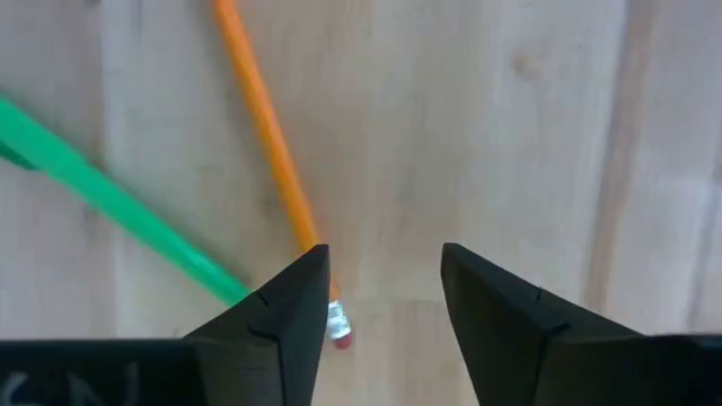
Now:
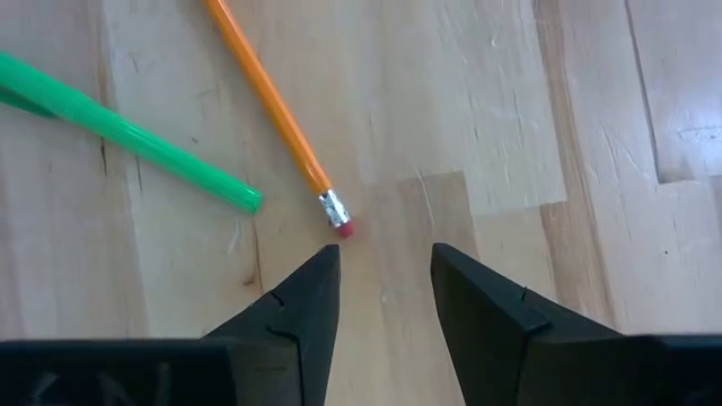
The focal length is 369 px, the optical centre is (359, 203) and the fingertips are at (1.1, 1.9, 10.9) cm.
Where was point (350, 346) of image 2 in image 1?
out of view
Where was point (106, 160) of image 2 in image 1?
[93, 224]
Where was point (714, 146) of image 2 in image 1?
out of view
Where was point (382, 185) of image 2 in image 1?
[380, 300]
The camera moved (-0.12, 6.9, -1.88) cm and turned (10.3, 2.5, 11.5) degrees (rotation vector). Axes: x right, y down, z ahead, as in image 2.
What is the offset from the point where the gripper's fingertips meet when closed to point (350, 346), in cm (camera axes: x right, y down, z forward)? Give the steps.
Match in image 1: out of view, so can't triangulate
Depth ≈ 14.8 cm
Right of the camera = (x - centre x) * depth / focal length = (350 - 359) * 14.8 / 369 = -0.4 cm
Down from the camera = (y - centre y) * depth / focal length = (346 - 203) * 14.8 / 369 = 5.7 cm
From the fingertips = (right, down, depth) - fingertips = (-0.4, 5.7, 14.8) - (1.1, 1.9, 10.9) = (-1.5, 3.8, 3.9) cm
If I closed now, would that point be between the fingertips? no
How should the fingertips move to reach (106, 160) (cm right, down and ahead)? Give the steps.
Match in image 1: (93, 224)
Lens distortion: small
Corrected for the turn = (93, 224) rotated by (-10.3, -2.5, -11.5) degrees = (73, 353)
Parallax in y = 353 - 160 = 193 px
Pixels from centre = 353 - 203 = 150 px
Depth = (focal length * move down - pixels from centre * move ahead) / parallax = (369 * 6.9 - 150 * (-1.88)) / 193 = (2546.1 - (-282)) / 193 = 2828.1 / 193 = 14.7 cm
Right of the camera = (x - centre x) * depth / focal length = (106 - 359) * 14.7 / 369 = -10.1 cm
Down from the camera = (y - centre y) * depth / focal length = (160 - 203) * 14.7 / 369 = -1.7 cm
From the fingertips = (right, down, depth) - fingertips = (-10.1, -1.7, 14.7) - (1.1, 1.9, 10.9) = (-11.2, -3.6, 3.8) cm
If I closed now, would that point be between the fingertips? no
